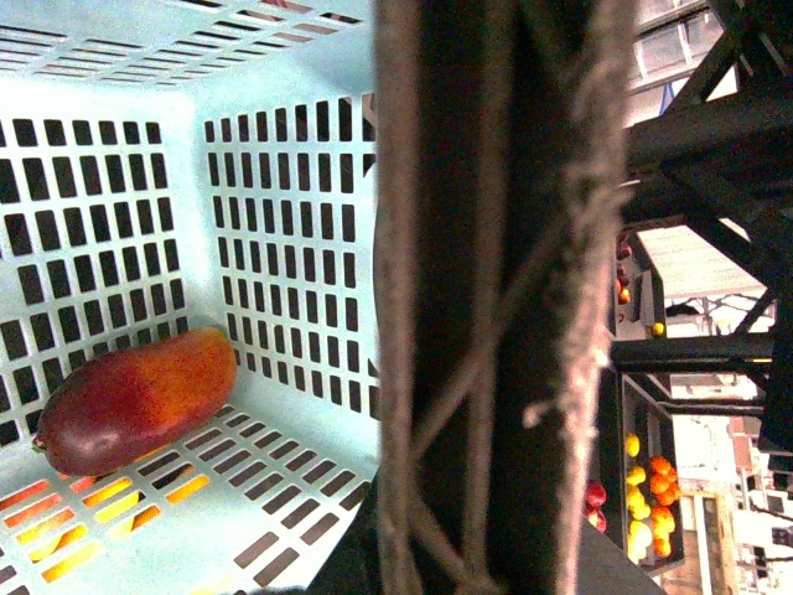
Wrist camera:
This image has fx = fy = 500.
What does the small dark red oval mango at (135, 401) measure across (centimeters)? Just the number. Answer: 5.9
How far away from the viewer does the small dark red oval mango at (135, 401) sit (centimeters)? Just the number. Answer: 26.6
